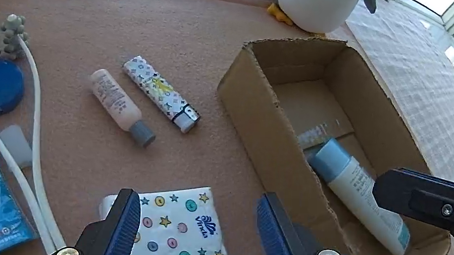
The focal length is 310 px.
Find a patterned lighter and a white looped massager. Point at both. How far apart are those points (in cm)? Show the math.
Patterned lighter: at (161, 93), depth ≈ 25.8 cm
White looped massager: at (37, 115), depth ≈ 19.2 cm
Offset in the image plane ≈ 8.3 cm
Depth offset = 25.8 − 19.2 = 6.6 cm
Distance = √(offset in the image plane² + depth offset²) = √(8.3² + 6.6²) = 10.6 cm
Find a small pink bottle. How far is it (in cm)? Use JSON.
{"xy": [122, 107], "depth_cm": 22.8}
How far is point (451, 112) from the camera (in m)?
0.541
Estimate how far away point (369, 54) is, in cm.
48.4
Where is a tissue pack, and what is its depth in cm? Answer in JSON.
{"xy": [174, 233], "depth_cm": 18.1}
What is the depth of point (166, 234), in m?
0.178
